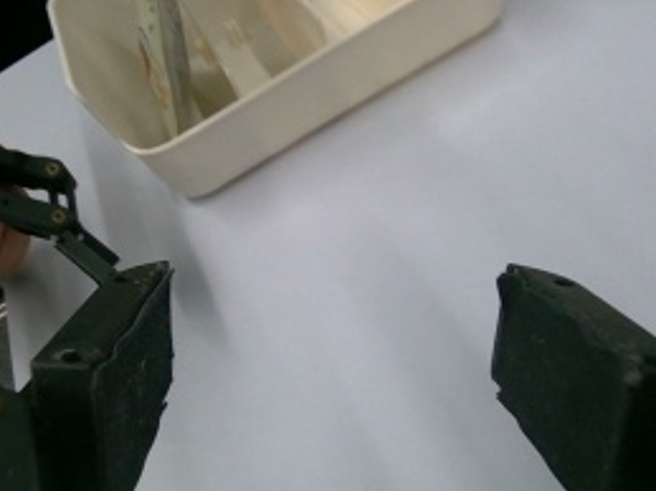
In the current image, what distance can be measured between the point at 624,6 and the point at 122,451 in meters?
0.33

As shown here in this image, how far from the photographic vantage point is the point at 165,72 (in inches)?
10.25

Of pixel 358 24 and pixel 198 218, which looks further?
pixel 358 24

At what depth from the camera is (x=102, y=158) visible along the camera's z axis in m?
0.37

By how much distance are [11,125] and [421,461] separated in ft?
1.36

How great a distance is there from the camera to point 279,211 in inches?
11.56

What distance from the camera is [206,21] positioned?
0.37 m

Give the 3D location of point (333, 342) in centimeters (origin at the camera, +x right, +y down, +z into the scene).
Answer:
(0.2, 4.2, 24.0)

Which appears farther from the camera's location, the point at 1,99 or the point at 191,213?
the point at 1,99

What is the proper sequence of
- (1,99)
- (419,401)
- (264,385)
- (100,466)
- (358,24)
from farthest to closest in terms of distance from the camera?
(1,99) → (358,24) → (264,385) → (419,401) → (100,466)

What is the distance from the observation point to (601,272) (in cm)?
22.2

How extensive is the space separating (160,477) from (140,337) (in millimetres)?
177

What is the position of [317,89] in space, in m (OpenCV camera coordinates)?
(-0.006, -0.080, 0.287)

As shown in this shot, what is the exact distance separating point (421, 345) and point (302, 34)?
198mm

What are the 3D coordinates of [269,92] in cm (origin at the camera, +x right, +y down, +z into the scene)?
(-2.9, -7.6, 27.2)

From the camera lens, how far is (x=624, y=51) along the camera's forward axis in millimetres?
282

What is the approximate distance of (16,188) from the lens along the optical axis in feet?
0.81

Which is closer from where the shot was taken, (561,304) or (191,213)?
(561,304)

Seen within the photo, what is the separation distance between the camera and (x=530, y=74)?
293 millimetres

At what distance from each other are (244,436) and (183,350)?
0.187 ft

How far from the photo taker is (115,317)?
0.256ft

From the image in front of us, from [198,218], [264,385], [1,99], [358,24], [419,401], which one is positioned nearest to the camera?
[419,401]

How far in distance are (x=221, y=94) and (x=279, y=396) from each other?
214mm
